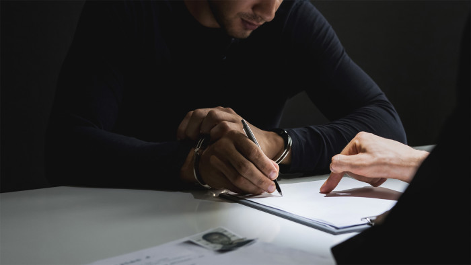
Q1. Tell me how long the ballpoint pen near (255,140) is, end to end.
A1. 0.150 m.

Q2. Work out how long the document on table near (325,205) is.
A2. 0.270 m.

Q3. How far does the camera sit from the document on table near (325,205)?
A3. 1.070 m.

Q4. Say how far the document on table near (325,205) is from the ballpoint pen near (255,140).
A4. 0.192 m.

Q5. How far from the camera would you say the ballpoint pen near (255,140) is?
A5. 1.200 m.

